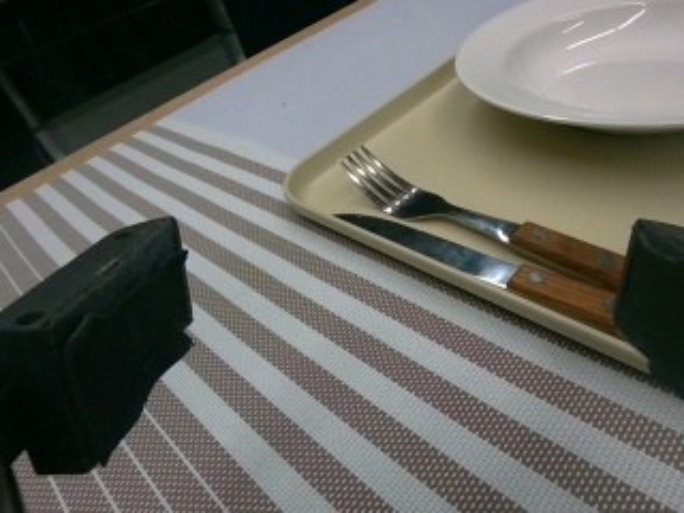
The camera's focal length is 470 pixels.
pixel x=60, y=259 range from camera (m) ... 0.296
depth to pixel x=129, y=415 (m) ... 0.075
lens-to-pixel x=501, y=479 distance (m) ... 0.134
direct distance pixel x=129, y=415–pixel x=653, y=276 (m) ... 0.090
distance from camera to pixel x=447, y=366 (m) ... 0.167
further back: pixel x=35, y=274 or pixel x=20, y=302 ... pixel x=35, y=274
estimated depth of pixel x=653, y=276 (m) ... 0.077
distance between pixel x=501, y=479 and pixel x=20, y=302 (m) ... 0.129
